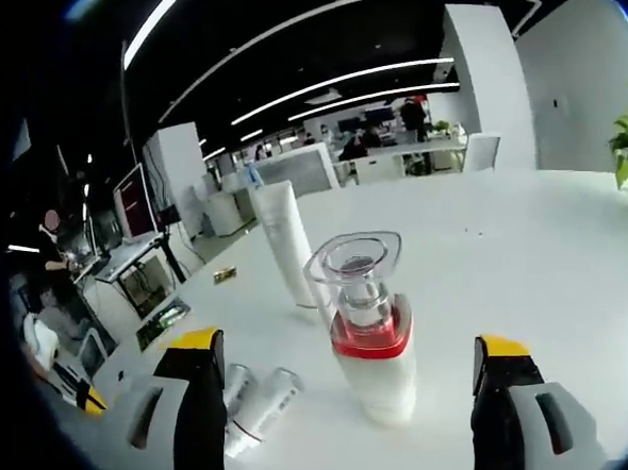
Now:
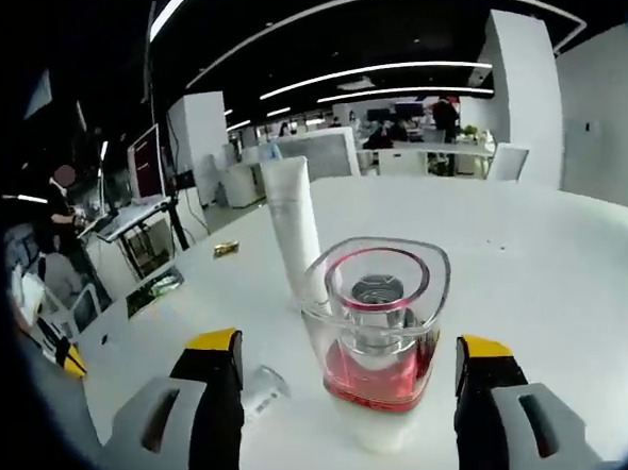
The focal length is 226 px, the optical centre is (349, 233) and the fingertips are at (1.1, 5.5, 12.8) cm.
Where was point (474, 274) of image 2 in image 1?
[458, 263]
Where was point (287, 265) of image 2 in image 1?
[286, 276]
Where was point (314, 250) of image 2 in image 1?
[308, 258]
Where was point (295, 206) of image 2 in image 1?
[287, 223]
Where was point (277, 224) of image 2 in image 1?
[273, 242]
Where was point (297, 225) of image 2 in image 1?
[291, 240]
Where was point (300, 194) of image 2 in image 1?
[290, 212]
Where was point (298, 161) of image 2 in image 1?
[284, 183]
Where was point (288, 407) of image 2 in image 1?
[305, 400]
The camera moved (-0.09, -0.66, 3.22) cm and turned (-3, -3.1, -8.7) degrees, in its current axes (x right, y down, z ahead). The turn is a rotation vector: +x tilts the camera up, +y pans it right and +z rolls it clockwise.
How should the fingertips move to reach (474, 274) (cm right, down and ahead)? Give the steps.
In image 1: (458, 263)
Lens distortion: too large to triangulate
Estimated depth: about 29.4 cm
Right of the camera: about 18.5 cm
Down from the camera: about 6.2 cm
From the fingertips = (right, down, depth) - fingertips = (18.5, 6.2, 29.4) - (1.1, 5.5, 12.8) = (17.4, 0.7, 16.6) cm
Between the fingers? no
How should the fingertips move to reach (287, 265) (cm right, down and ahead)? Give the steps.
In image 1: (286, 276)
Lens distortion: small
Corrected for the turn = (286, 276) rotated by (3, 3.1, 8.7) degrees = (295, 255)
Disparity in y = 255 - 265 = -10 px
Pixels from centre = 255 - 233 = 22 px
Depth = (focal length * move down - pixels from centre * move ahead) / disparity = (226 * (-0.66) - 22 * 3.22) / (-10) = (-149.16 - 70.84) / (-10) = -220 / (-10) = 22.0 cm
Right of the camera: about -6.2 cm
Down from the camera: about 3.2 cm
From the fingertips = (right, down, depth) - fingertips = (-6.2, 3.2, 22.0) - (1.1, 5.5, 12.8) = (-7.3, -2.3, 9.2) cm
Between the fingers? no
